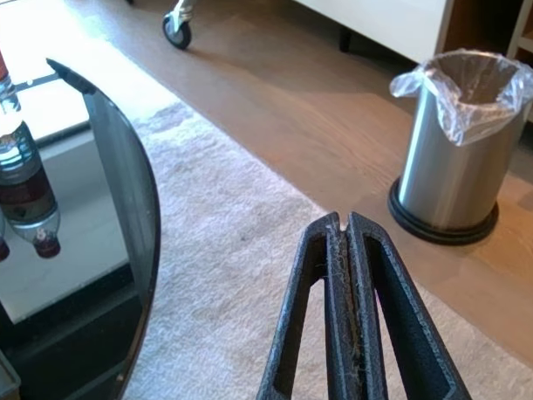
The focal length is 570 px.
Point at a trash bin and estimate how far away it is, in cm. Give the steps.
Position in the image: (478, 87)
Edge pixels: (416, 235), (481, 52)
Size in the image = sqrt((481 - 416)**2 + (235 - 52)**2) = 194 px
True size ~ 36.2 cm
Depth = focal length * true size / size in the image = 570 * 36.2 / 194 = 106.4 cm
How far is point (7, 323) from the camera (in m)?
0.41
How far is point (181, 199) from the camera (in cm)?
120.9
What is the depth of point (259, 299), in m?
1.03
